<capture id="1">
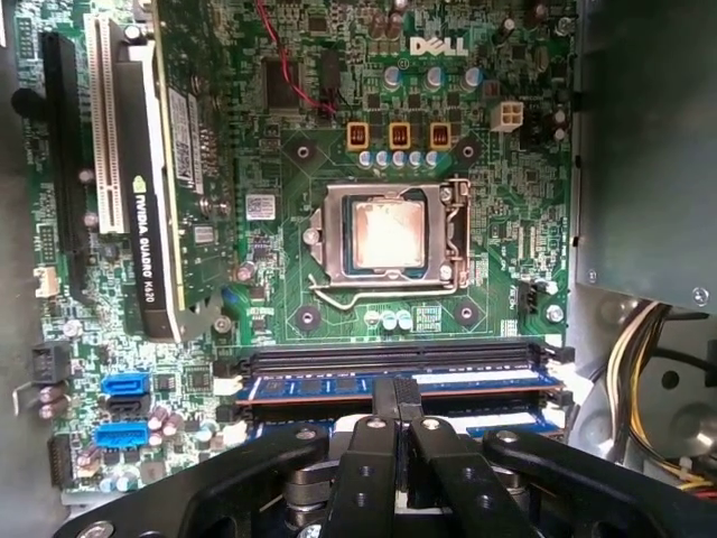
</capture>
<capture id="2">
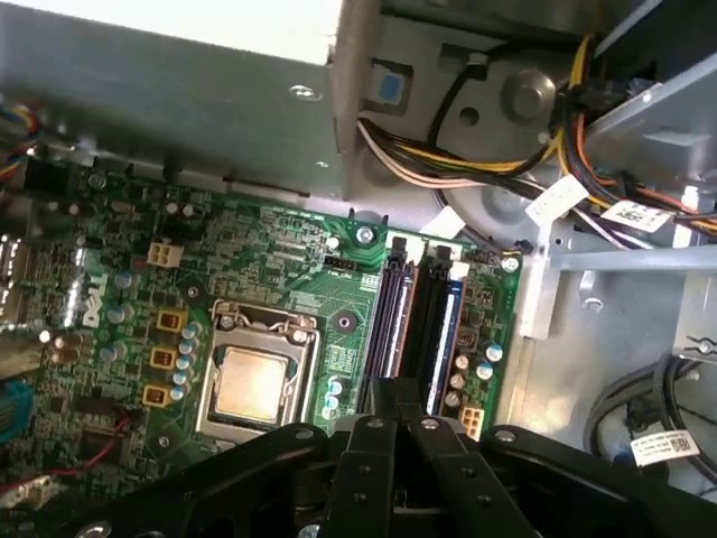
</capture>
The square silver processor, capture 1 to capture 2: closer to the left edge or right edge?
Left edge
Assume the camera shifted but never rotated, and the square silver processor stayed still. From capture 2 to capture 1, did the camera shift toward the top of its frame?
No
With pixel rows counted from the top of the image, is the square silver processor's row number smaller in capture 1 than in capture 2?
Yes
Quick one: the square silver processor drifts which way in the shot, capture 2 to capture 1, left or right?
Right
